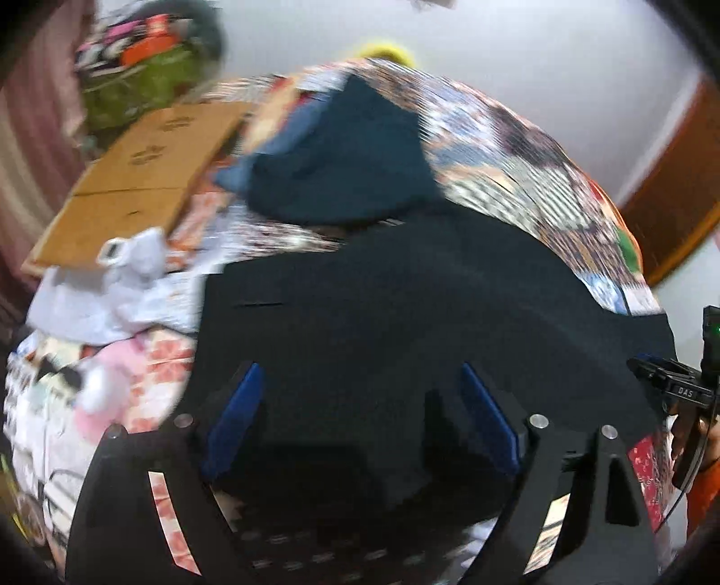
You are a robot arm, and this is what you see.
Along the viewing direction, how far away is the point at (164, 249)?
a. 98.6 centimetres b. 54.7 centimetres c. 30.4 centimetres d. 177.5 centimetres
=> c.
what is distance of the point at (363, 123) to the camera
a. 40.0 centimetres b. 129.4 centimetres c. 72.0 centimetres
=> a.
Depth estimate for the point at (515, 326), please.
a. 8.6 centimetres b. 18.1 centimetres
=> b.
What margin of depth does the point at (141, 297) have over the point at (512, 405)?
a. 19.3 centimetres b. 13.0 centimetres
=> a.
Give the 3D distance separating the point at (378, 166) and the point at (425, 270).
a. 24.5 centimetres b. 38.1 centimetres
=> a.
distance from camera to the point at (378, 166)?
a. 38.0 centimetres b. 21.0 centimetres
=> a.
Tell me how far into the scene the point at (425, 270) sits, measured from the camera.
a. 20.3 centimetres b. 4.3 centimetres c. 9.4 centimetres d. 2.0 centimetres
=> a.
Q: distance between the point at (363, 123) and the point at (141, 297)?
a. 22.1 centimetres b. 42.2 centimetres
=> b.
